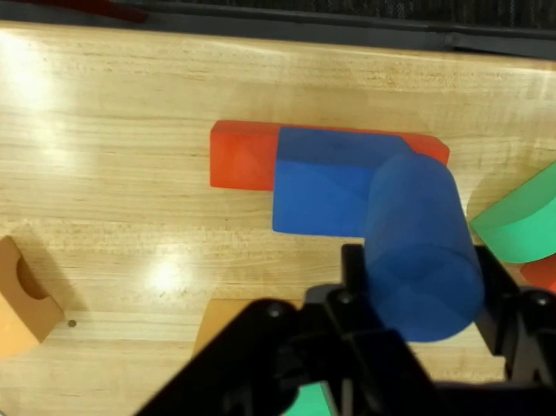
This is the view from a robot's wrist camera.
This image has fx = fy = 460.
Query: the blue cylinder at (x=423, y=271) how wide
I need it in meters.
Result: Roughly 0.036 m.
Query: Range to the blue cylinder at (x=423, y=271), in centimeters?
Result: Roughly 14.2 cm.
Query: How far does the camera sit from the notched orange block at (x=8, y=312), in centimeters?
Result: Roughly 31.6 cm.
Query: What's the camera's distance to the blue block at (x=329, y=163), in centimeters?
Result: Roughly 21.5 cm.
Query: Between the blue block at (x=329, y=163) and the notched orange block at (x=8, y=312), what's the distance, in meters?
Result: Roughly 0.259 m.
